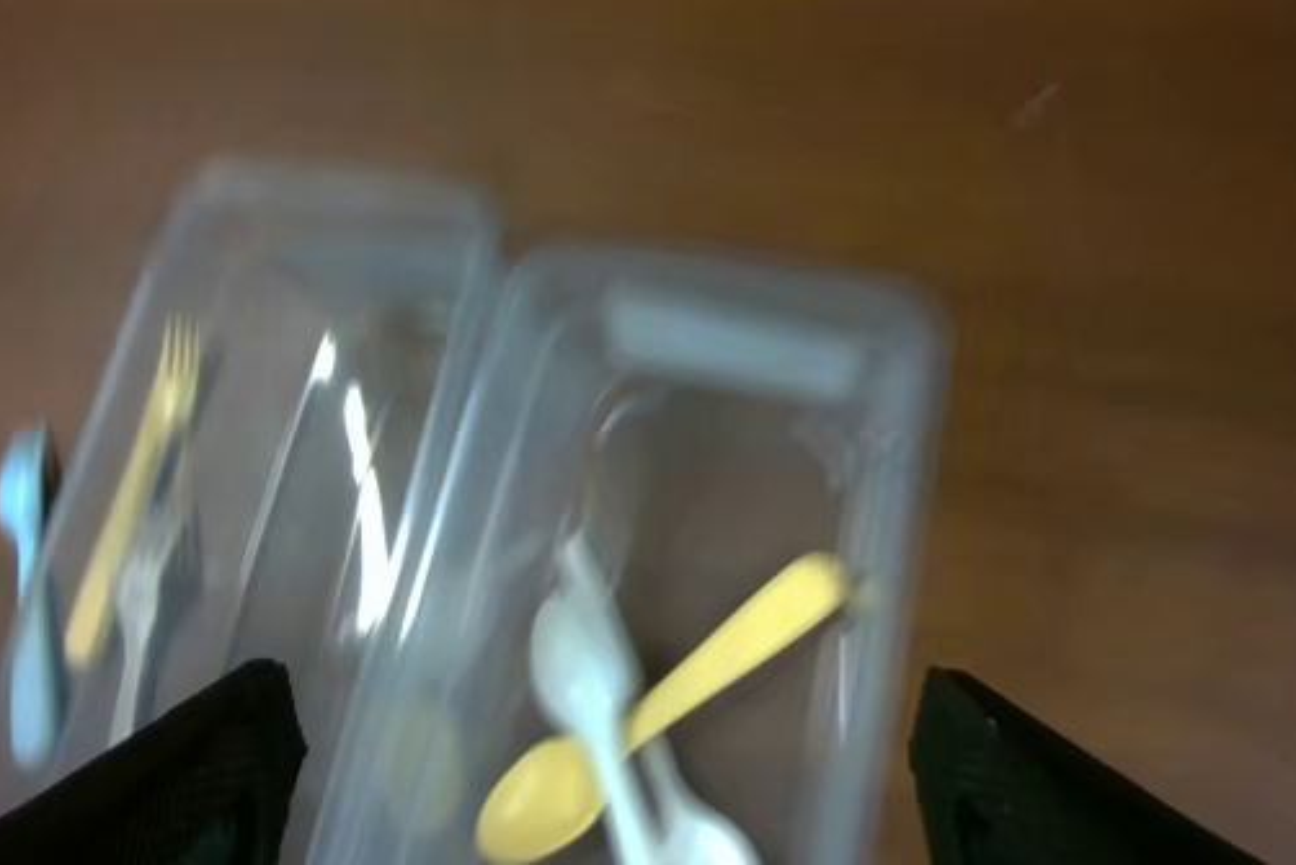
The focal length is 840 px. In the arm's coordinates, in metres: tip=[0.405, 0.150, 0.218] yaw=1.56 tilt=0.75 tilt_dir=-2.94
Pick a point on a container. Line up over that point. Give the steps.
Container: at (700, 422)
Spot straight below the gripper: (720, 676)
Offset right in the picture ≈ -0.006 m
Offset up in the picture ≈ 0.098 m
Picture right, in the arm's axes = (cos(yaw), sin(yaw)) = (cos(1.56), sin(1.56)) = (0.011, 1.000)
Picture up, in the arm's axes = (-sin(yaw), cos(yaw)) = (-1.000, 0.011)
Move = offset right × picture right + offset up × picture up = -0.006 × (0.011, 1.000) + 0.098 × (-1.000, 0.011) = (-0.098, -0.005) m
Goal = tip + move = (0.405, 0.150) + (-0.098, -0.005) = (0.307, 0.145) m
Length of the move = √((-0.098)² + (-0.005)²) = 0.098 m
Lined up before the move (within 0.02 m)? 0.098 ≥ 0.02, so no
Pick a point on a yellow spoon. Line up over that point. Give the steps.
Yellow spoon: at (540, 812)
Spot straight below the gripper: (720, 676)
Offset right in the picture ≈ -0.066 m
Offset up in the picture ≈ -0.048 m
Picture right, in the arm's axes = (cos(yaw), sin(yaw)) = (cos(1.56), sin(1.56)) = (0.011, 1.000)
Picture up, in the arm's axes = (-sin(yaw), cos(yaw)) = (-1.000, 0.011)
Move = offset right × picture right + offset up × picture up = -0.066 × (0.011, 1.000) + (-0.048) × (-1.000, 0.011) = (0.047, -0.067) m
Goal = tip + move = (0.405, 0.150) + (0.047, -0.067) = (0.452, 0.083) m
Length of the move = √(0.047² + (-0.067)²) = 0.082 m
Lined up before the move (within 0.02 m)? 0.082 ≥ 0.02, so no
